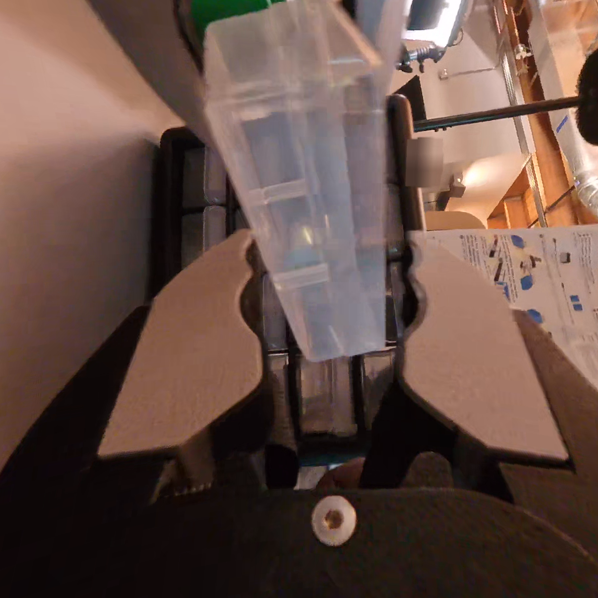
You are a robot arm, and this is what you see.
Input: Is the point at (521, 57) further back in the scene than the point at (400, 292)?
a) Yes
b) No
Output: a) Yes
Input: Is the point at (15, 155) further back in the scene than the point at (239, 339)?
a) No
b) Yes
Output: b) Yes
Input: Is the point at (114, 178) further back in the scene than the point at (368, 234)?
a) No
b) Yes
Output: b) Yes
Input: please estimate depth for the point at (340, 386)
a) 265 millimetres
b) 173 millimetres
c) 407 millimetres
Output: a) 265 millimetres
Input: Straight-line distance, the point at (368, 234) to the point at (521, 57)?
a) 8292 millimetres
b) 5033 millimetres
Output: b) 5033 millimetres
Input: What's the as-the-crow-flies distance from the point at (114, 178) to the point at (340, 386)?
a) 59 millimetres
b) 216 millimetres
c) 113 millimetres
Output: b) 216 millimetres
Input: Give an estimate of the distance between the point at (239, 339) and the point at (15, 155).
a) 129 millimetres
b) 298 millimetres
c) 196 millimetres
Output: c) 196 millimetres
